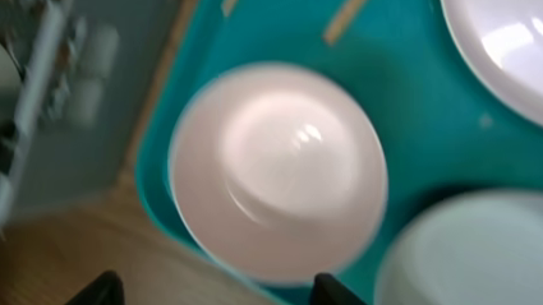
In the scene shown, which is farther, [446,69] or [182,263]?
[182,263]

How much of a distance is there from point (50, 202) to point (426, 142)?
0.758 feet

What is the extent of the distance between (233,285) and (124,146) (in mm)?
128

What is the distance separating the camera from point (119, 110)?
26.7 centimetres

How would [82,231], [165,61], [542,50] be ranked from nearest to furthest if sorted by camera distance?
[542,50] → [165,61] → [82,231]

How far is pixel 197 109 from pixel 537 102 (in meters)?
0.180

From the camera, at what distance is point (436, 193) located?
262mm

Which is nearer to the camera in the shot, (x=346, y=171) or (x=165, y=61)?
(x=346, y=171)

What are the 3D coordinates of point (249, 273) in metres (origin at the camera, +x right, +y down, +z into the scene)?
(-0.013, 0.068, 0.234)

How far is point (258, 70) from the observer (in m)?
0.229

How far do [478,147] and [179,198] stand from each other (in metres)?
0.175

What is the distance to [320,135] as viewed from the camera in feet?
0.810

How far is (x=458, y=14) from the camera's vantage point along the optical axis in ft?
0.765

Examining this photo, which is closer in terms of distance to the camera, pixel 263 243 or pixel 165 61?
pixel 263 243

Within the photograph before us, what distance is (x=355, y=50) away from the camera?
0.260 m

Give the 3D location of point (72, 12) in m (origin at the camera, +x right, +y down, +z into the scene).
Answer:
(-0.098, -0.069, 0.191)

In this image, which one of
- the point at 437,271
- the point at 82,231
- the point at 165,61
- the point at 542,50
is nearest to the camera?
the point at 542,50

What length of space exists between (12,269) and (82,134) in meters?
0.186

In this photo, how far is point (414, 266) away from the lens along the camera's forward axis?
25.5cm

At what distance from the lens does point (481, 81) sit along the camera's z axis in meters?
0.251

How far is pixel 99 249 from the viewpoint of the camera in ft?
1.036

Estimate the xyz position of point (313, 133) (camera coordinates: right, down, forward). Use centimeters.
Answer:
(2.4, -1.1, 24.8)

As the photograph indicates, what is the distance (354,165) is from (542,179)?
0.345 ft
